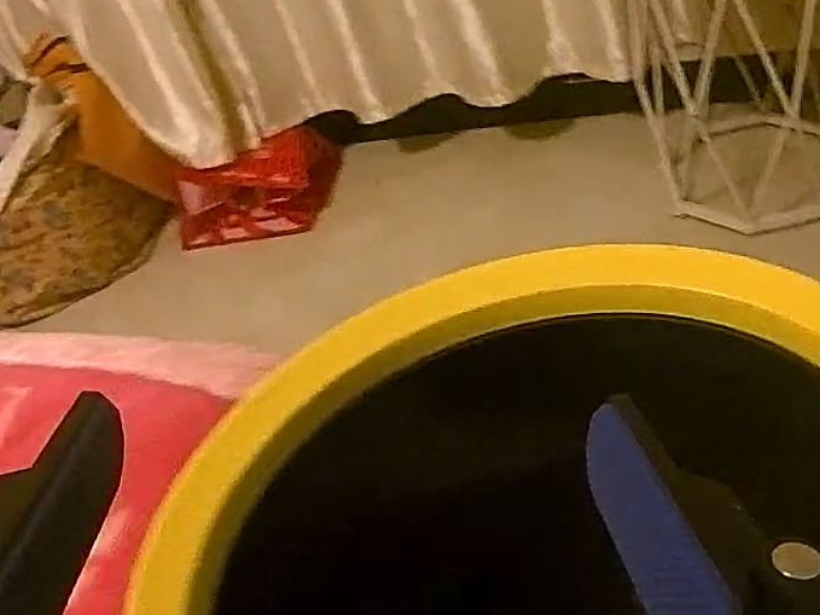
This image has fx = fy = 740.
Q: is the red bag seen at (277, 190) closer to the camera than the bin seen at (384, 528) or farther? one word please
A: farther
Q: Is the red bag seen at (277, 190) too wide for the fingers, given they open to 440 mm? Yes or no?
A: no
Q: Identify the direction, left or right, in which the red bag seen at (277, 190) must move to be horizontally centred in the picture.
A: right
